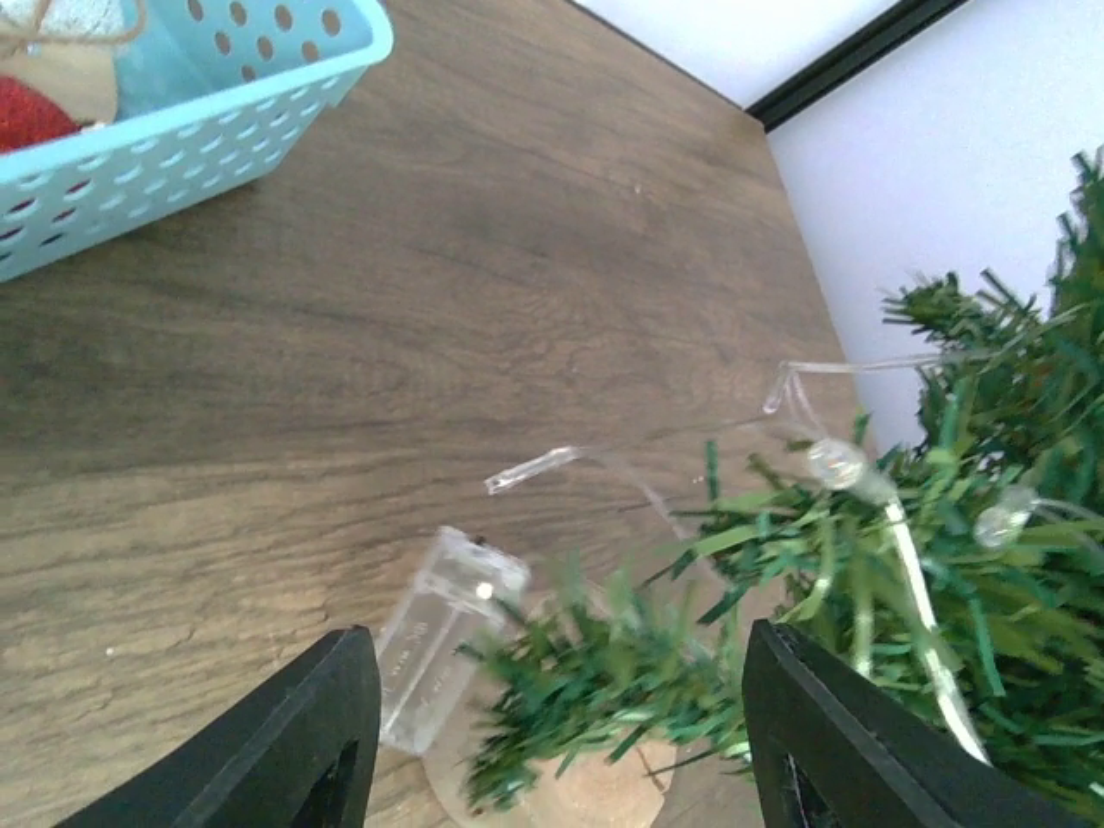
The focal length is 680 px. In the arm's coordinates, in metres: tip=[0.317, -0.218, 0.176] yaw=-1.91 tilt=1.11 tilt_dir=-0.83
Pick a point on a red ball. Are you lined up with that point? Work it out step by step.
Red ball: pixel (31, 119)
Going straight down, the gripper lands at: (186, 721)
Gap right in the picture: about -0.089 m
Gap up in the picture: about 0.143 m
Picture right, in the arm's axes = (cos(yaw), sin(yaw)) = (cos(-1.91), sin(-1.91)) = (-0.333, -0.943)
Picture up, in the arm's axes = (-sin(yaw), cos(yaw)) = (0.943, -0.333)
Move = gap right * picture right + gap up * picture up = -0.089 * (-0.333, -0.943) + 0.143 * (0.943, -0.333) = (0.164, 0.036) m
Goal = tip + move = (0.317, -0.218) + (0.164, 0.036) = (0.481, -0.182) m
Length of the move = sqrt(0.164^2 + 0.036^2) = 0.168 m
Lined up (within 0.02 m)? 0.168 >= 0.02, so no
